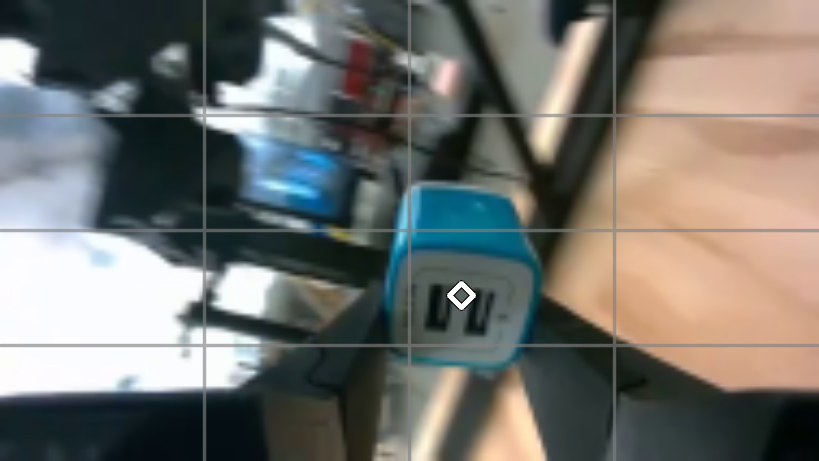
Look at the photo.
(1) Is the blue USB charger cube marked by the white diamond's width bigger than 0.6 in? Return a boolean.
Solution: true
